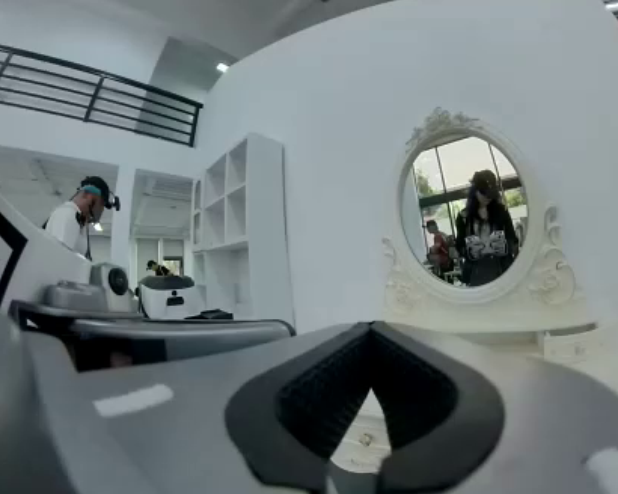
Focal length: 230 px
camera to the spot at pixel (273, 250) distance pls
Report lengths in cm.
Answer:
129.6
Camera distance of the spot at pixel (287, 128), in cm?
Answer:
134.5
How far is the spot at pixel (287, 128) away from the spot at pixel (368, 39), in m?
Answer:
0.721
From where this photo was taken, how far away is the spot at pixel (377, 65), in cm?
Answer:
83.5
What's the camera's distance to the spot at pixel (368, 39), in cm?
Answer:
86.6
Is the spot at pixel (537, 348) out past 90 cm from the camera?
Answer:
no
